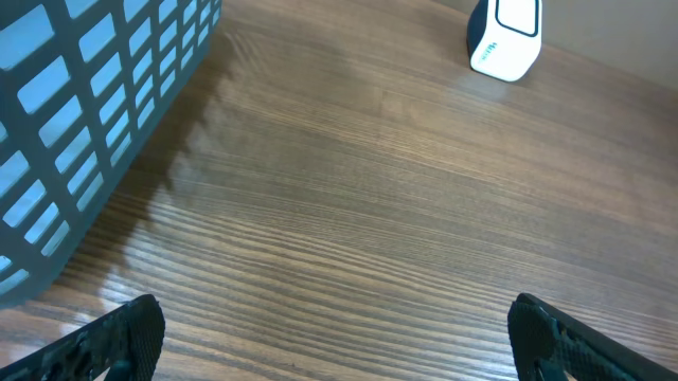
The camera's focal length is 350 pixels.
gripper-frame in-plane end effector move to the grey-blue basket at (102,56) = left: 4.7 inches, up: 2.3 inches
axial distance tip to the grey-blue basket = 4.5 inches
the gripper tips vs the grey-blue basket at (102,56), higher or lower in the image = lower
